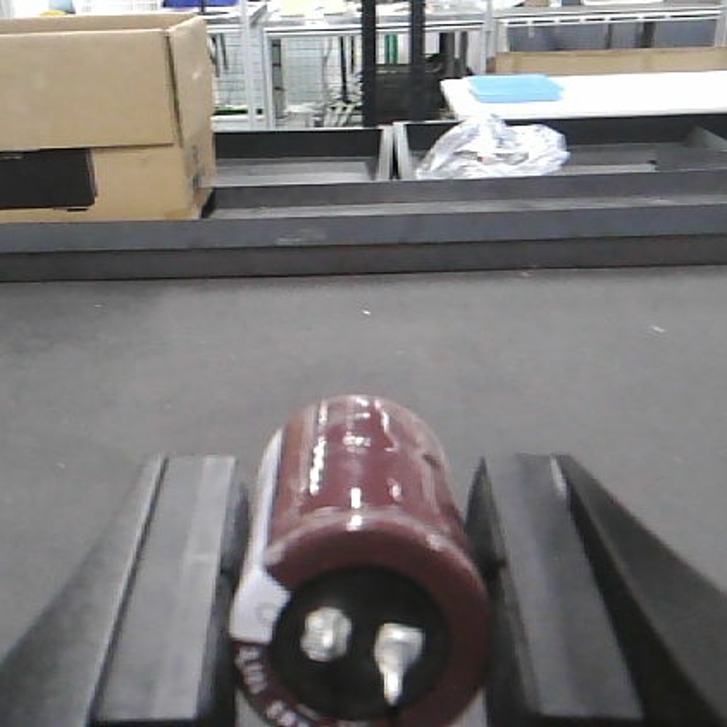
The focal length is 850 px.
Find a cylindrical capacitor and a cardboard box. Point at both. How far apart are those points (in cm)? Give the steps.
Cylindrical capacitor: pixel (359, 615), depth ≈ 8.9 cm
Cardboard box: pixel (99, 81), depth ≈ 95.8 cm
Offset across the image ≈ 38.8 cm
Depth offset = 95.8 - 8.9 = 86.9 cm
Straight-line distance = sqrt(offset across the image^2 + depth offset^2) = sqrt(38.8^2 + 86.9^2) = 95.2 cm
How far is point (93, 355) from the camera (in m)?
0.854
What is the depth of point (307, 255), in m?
1.001
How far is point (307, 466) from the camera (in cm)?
10.4
